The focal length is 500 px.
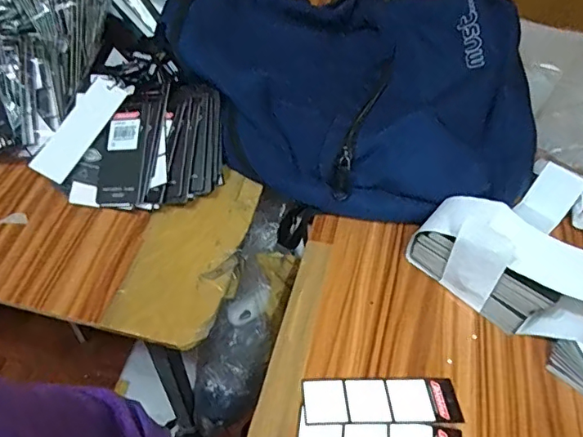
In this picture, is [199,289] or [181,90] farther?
[181,90]

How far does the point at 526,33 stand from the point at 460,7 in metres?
0.211

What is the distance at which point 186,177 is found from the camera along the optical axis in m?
0.506

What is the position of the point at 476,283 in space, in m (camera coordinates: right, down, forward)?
(0.156, 0.054, 0.432)

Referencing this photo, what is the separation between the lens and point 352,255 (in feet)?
1.608

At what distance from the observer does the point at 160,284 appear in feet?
1.494

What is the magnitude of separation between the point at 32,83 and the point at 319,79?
1.020ft

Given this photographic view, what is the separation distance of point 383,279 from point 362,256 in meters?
0.031

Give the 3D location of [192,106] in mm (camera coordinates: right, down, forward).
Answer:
(-104, -118, 521)

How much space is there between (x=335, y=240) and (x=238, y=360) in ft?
0.674

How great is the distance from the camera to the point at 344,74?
1.906 ft

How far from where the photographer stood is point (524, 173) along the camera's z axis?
53.6 cm

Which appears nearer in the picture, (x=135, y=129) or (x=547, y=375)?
(x=547, y=375)

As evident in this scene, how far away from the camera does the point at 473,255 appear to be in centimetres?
40.9

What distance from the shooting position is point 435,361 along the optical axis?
42.2 centimetres

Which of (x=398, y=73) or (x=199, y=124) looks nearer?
(x=199, y=124)

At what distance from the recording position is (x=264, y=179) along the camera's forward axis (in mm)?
537

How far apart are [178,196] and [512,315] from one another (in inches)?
12.83

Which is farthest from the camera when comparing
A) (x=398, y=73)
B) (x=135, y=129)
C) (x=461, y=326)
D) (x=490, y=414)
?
(x=398, y=73)

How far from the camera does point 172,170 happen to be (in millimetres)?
501

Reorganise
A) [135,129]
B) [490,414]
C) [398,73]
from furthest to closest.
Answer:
[398,73]
[135,129]
[490,414]

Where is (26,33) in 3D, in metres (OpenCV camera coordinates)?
(-0.287, -0.201, 0.529)

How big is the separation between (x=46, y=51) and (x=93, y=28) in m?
0.069
